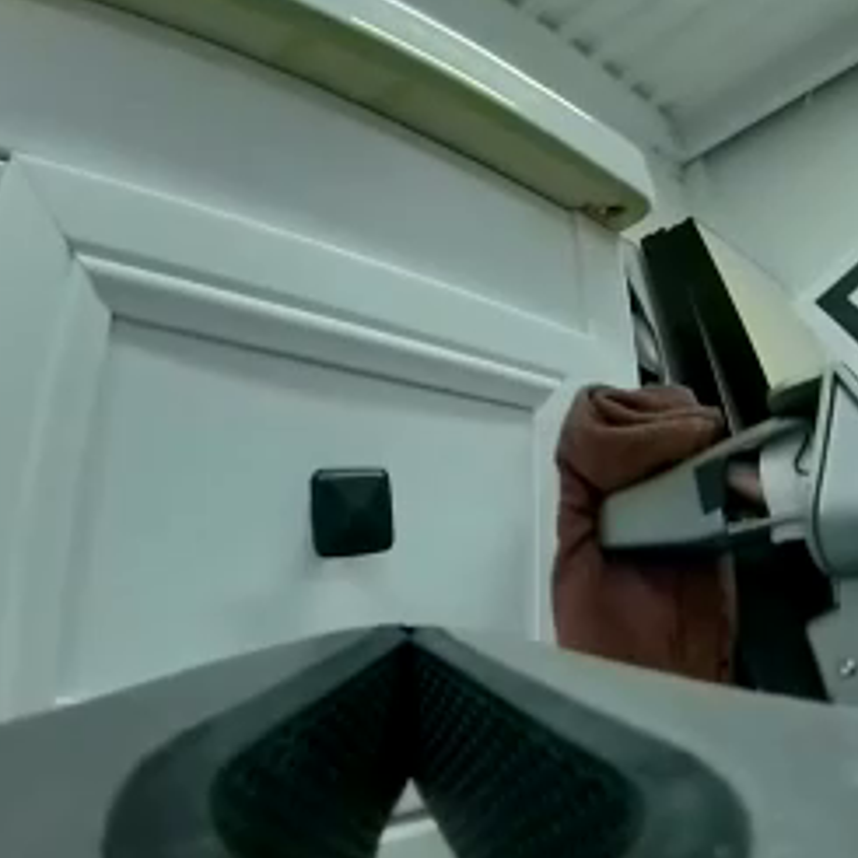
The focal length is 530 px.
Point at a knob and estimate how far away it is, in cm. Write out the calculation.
Location: (351, 513)
Edges: (351, 467), (351, 558)
Size in pixels = 558 − 467 = 91 px
True size ≈ 3.2 cm
Distance = focal length × true size ÷ size in pixels = 530 × 3.2 ÷ 91 = 18.6 cm
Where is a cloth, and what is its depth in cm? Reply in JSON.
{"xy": [635, 607], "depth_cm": 19.6}
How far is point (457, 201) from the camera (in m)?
0.277
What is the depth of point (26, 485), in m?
0.138
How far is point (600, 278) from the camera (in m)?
0.327
